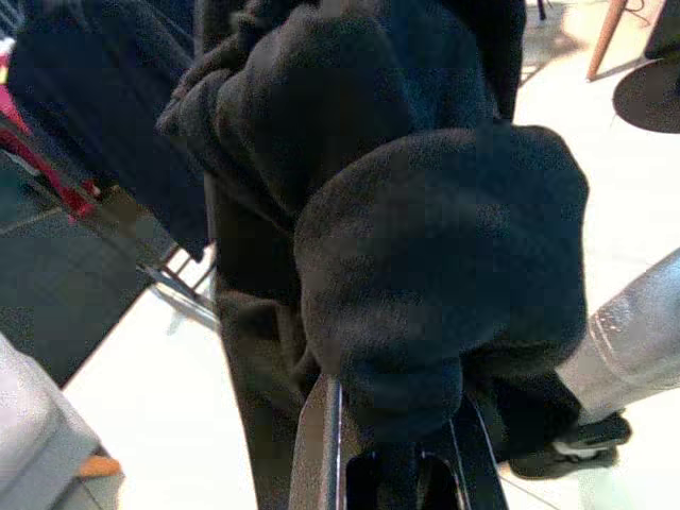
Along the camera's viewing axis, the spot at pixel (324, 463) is 2.5 in out.
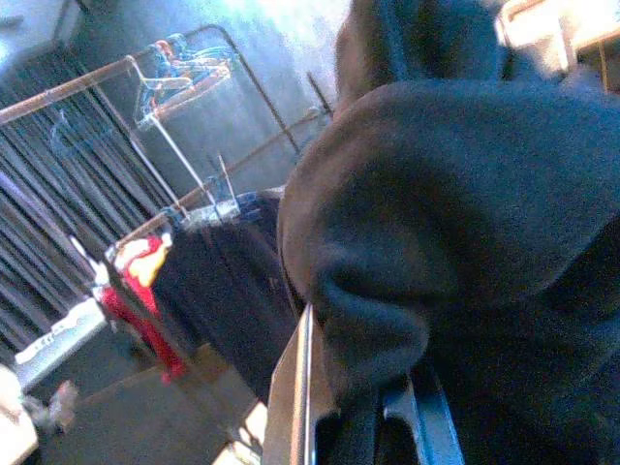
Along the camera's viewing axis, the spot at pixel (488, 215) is 2.3 in out.
